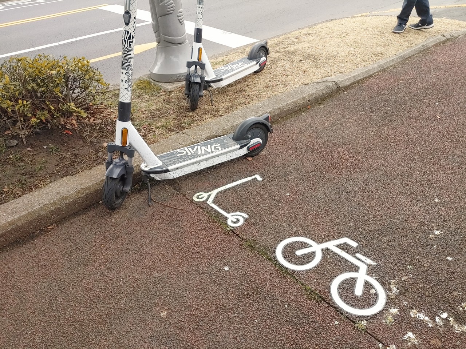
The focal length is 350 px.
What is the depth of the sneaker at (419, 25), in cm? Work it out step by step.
Edge pixels: (408, 26), (434, 24)
Physical size parallel to the image plane ≈ 31.2 cm
Size in the image = √((434 − 408)² + (26 − 24)²) = 26 px
Depth = focal length × physical size ÷ size in the image = 350 × 31.2 ÷ 26 = 420.0 cm
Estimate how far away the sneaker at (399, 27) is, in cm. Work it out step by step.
Edge pixels: (393, 28), (405, 28)
Physical size parallel to the image plane ≈ 15.3 cm
Size in the image = 405 − 393 = 12 px
Depth = focal length × physical size ÷ size in the image = 350 × 15.3 ÷ 12 = 446.2 cm
